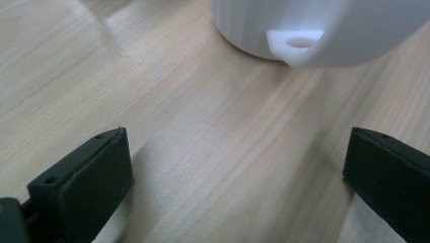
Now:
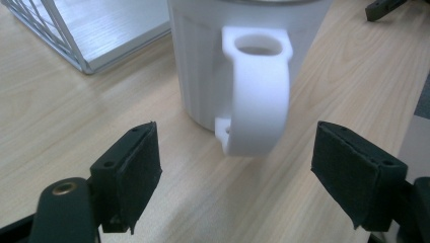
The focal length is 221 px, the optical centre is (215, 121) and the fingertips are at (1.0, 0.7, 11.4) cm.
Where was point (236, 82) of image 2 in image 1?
out of view
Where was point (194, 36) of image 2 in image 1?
out of view
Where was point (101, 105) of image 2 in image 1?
[108, 32]
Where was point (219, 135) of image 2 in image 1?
[278, 50]
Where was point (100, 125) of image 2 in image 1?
[110, 55]
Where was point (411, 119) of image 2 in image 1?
out of view
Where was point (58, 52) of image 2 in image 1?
out of view
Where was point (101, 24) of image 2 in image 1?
out of view
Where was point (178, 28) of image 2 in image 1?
out of view
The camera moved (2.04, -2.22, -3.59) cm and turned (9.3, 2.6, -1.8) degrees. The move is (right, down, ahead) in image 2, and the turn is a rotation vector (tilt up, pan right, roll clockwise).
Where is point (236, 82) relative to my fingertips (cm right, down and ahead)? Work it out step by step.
In image 1: out of view, so can't triangulate
Estimated depth ≈ 7.8 cm
Right of the camera = (x - centre x) · depth / focal length = (236 - 215) · 7.8 / 221 = 0.7 cm
Down from the camera = (y - centre y) · depth / focal length = (82 - 121) · 7.8 / 221 = -1.4 cm
From the fingertips = (right, down, depth) - fingertips = (0.7, -1.4, 7.8) - (1.0, 0.7, 11.4) = (-0.3, -2.1, -3.6) cm
If I closed now, would that point be between the fingertips? no
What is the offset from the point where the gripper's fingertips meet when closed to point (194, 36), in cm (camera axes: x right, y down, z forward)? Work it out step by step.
In image 1: out of view, so can't triangulate
Estimated depth ≈ 10.3 cm
Right of the camera = (x - centre x) · depth / focal length = (194 - 215) · 10.3 / 221 = -1.0 cm
Down from the camera = (y - centre y) · depth / focal length = (36 - 121) · 10.3 / 221 = -4.0 cm
From the fingertips = (right, down, depth) - fingertips = (-1.0, -4.0, 10.3) - (1.0, 0.7, 11.4) = (-2.0, -4.7, -1.1) cm
If I closed now, would that point be between the fingertips? no
